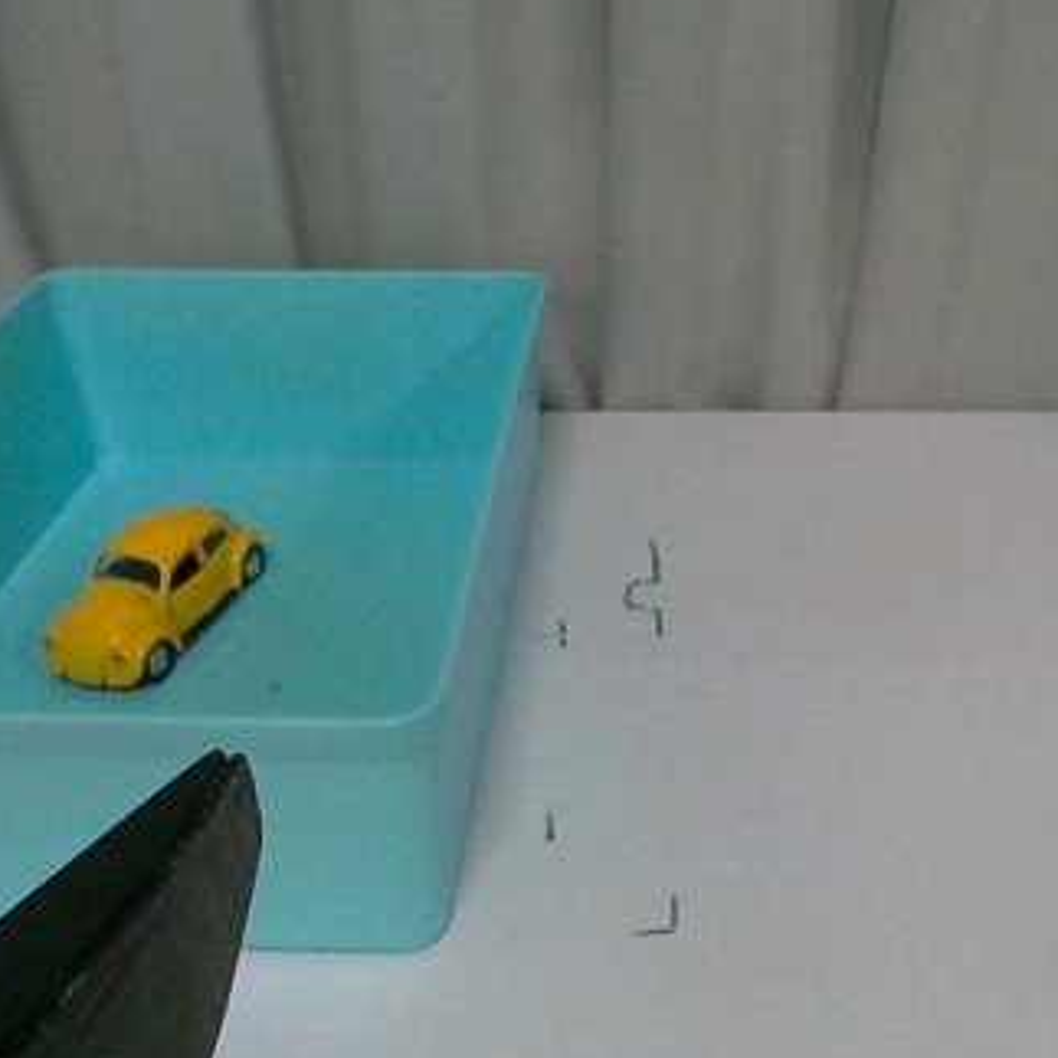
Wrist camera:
What size is the toy @ [171, 565] along its longest edge?
8.5 cm.
is the toy @ [171, 565] thinner than 8.9 cm across
(yes/no)
Yes.
